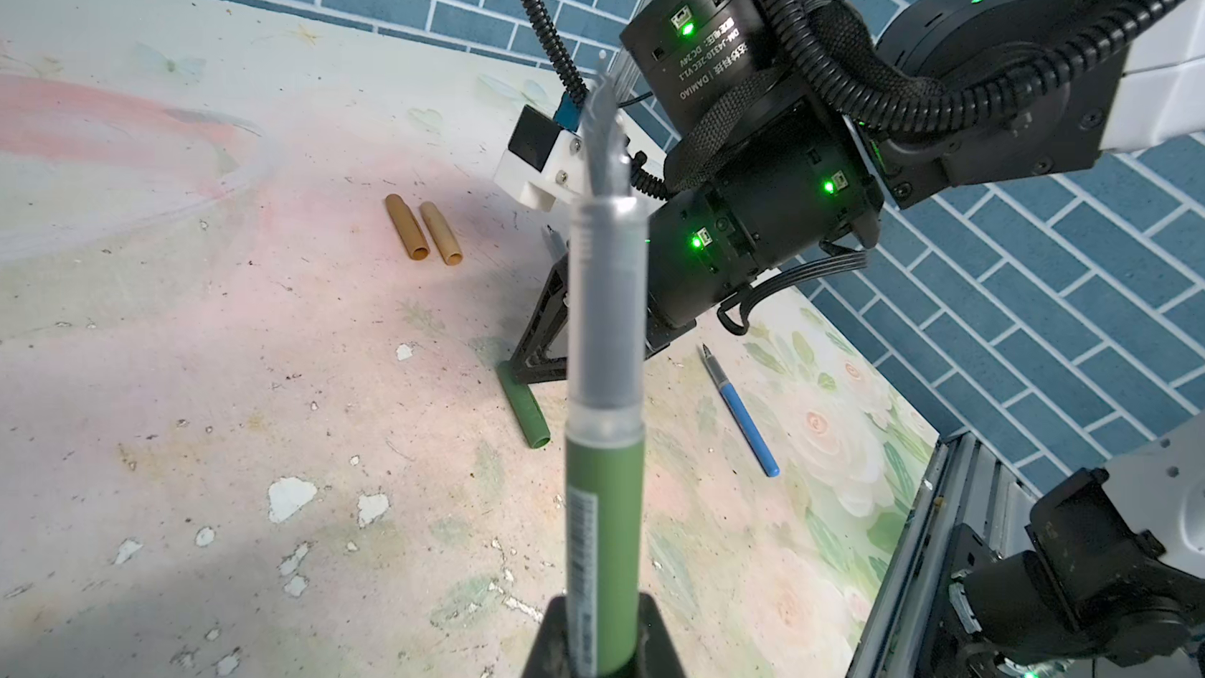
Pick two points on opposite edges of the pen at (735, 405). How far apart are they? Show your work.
Actual size ≈ 12.2 cm
Edges: (702, 346), (775, 475)
Size in the image = √((775 − 702)² + (475 − 346)²) = 148 px
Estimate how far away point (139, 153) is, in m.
0.302
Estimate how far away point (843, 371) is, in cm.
57.3
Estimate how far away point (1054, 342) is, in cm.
55.8
